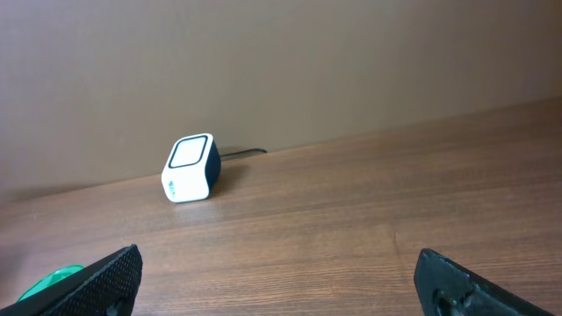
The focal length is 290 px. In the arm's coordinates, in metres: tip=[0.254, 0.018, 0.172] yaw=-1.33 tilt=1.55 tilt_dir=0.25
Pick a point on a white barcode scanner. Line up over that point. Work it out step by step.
White barcode scanner: at (191, 169)
Spot straight below the gripper: below the image
Error right in the image ≈ -0.194 m
Error up in the image ≈ 0.377 m
Image right, in the arm's axes = (cos(yaw), sin(yaw)) = (cos(-1.33), sin(-1.33)) = (0.238, -0.971)
Image up, in the arm's axes = (-sin(yaw), cos(yaw)) = (0.971, 0.238)
Move = error right × image right + error up × image up = -0.194 × (0.238, -0.971) + 0.377 × (0.971, 0.238) = (0.320, 0.278) m
Target = tip + move = (0.254, 0.018) + (0.320, 0.278) = (0.574, 0.296) m
Length of the move = √(0.320² + 0.278²) = 0.424 m
Lined up before moving (within 0.02 m)? 0.424 ≥ 0.02, so no
